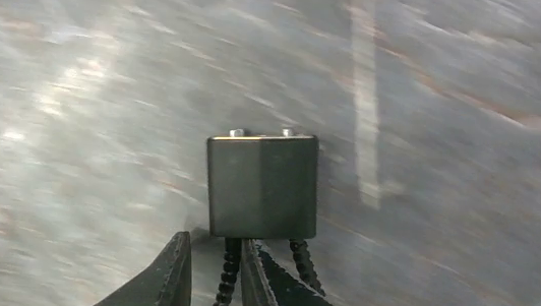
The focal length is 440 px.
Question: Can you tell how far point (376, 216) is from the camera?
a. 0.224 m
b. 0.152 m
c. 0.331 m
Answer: b

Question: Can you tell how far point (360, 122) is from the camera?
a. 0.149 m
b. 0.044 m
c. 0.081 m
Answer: a

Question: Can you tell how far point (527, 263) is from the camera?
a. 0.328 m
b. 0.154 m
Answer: b

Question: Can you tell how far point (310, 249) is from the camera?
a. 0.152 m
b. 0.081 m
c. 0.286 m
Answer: a

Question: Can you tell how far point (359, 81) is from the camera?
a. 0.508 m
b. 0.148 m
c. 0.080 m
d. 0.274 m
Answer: b

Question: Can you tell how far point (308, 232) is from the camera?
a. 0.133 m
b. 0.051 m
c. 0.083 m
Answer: a

